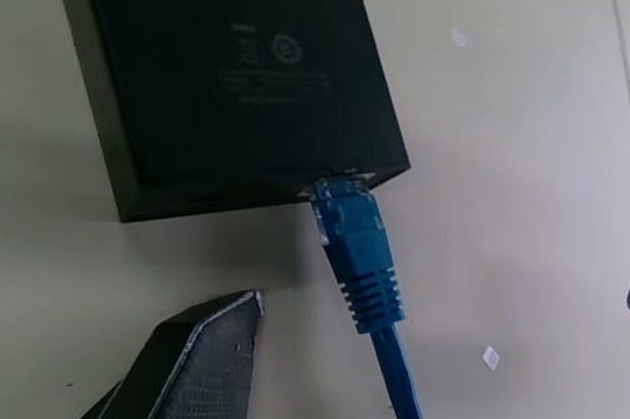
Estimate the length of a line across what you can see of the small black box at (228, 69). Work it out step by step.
Real span ≈ 5.8 cm
Edge pixels: (89, 99), (372, 40)
Apparent span = √((372 − 89)² + (99 − 40)²) = 289 px
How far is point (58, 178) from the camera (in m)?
0.094
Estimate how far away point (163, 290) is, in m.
0.100
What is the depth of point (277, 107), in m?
0.099
